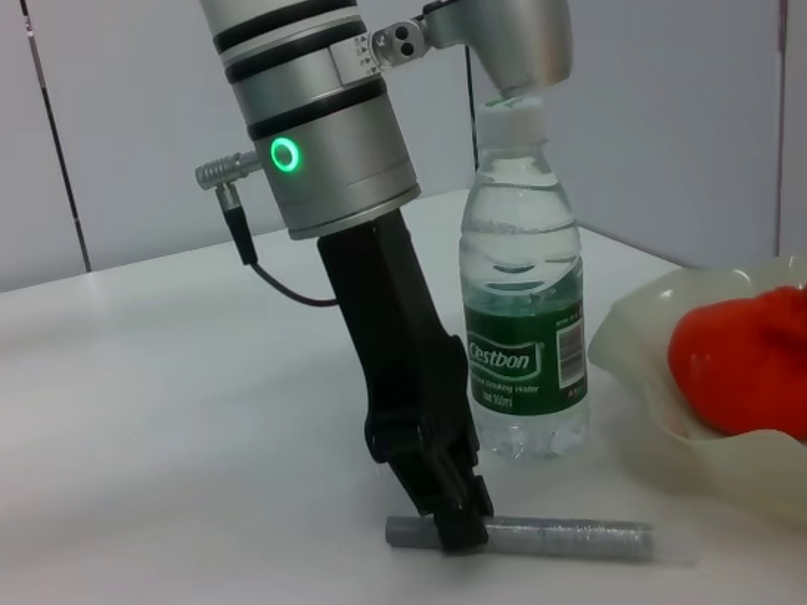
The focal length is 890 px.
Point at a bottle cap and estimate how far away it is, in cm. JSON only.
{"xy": [514, 121], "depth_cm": 40.4}
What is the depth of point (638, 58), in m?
0.673
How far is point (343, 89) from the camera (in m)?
0.320
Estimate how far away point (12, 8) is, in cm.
76.3
